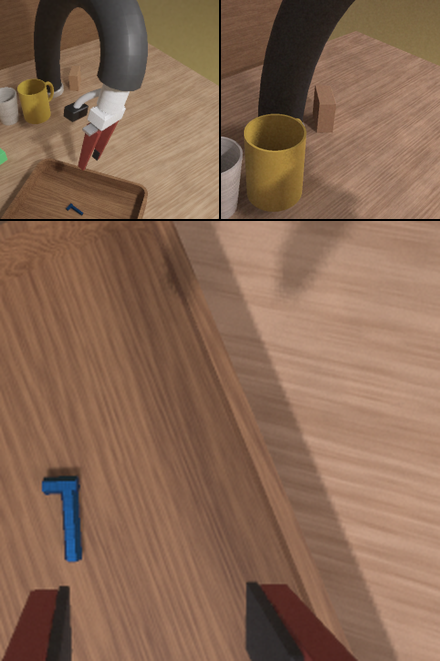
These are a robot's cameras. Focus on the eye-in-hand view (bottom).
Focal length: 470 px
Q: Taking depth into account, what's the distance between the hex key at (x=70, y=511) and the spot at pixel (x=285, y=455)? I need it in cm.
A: approx 10.1cm
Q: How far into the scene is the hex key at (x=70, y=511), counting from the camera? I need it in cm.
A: Looks like 21.1cm.
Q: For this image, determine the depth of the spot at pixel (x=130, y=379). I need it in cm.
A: 21.9cm or so.
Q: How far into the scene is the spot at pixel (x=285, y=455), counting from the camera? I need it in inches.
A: Depth: 8.9in.
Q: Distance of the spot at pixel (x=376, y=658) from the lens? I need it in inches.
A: 9.0in from the camera.
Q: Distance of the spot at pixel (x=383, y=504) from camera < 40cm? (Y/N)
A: Y.
